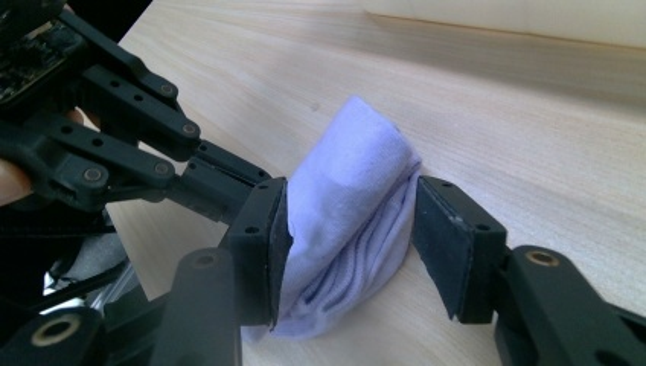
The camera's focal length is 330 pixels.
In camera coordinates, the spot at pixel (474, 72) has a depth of 5.9 in.
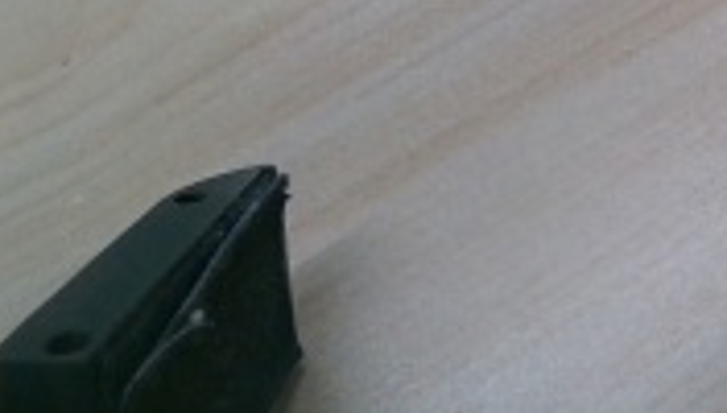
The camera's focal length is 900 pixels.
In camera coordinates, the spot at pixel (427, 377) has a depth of 4.1 in.
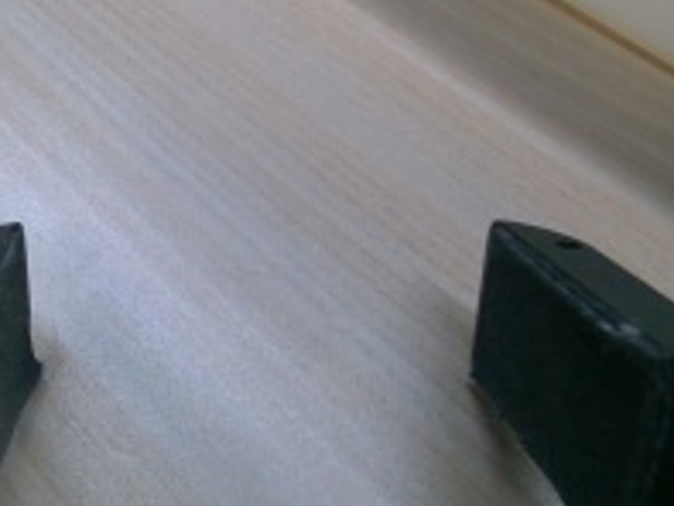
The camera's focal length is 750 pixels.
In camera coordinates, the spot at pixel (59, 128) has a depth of 4.7 in.
